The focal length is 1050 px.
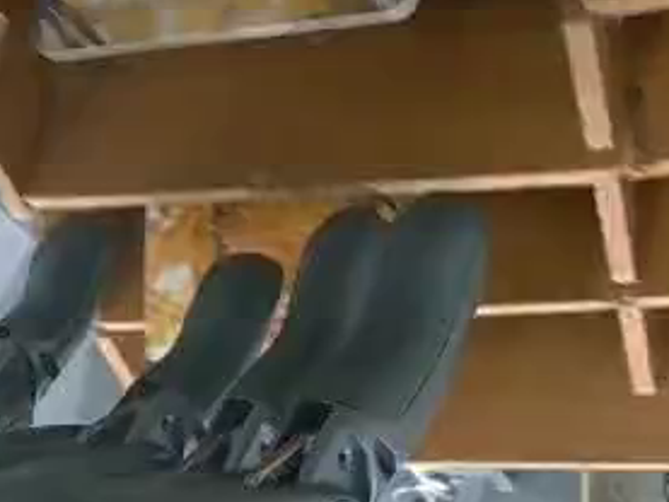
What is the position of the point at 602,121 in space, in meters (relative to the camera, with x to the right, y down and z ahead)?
(0.037, -0.018, 0.149)

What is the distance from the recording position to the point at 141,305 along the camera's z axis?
0.204 meters

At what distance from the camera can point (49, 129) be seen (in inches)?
7.47

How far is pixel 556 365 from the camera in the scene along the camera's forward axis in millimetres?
192

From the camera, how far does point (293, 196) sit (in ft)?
0.549

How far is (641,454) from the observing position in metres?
0.180

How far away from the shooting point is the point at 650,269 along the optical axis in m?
0.167

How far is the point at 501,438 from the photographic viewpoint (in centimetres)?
19.0

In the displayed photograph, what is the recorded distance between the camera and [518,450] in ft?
0.618

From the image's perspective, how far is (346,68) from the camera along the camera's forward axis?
0.173m
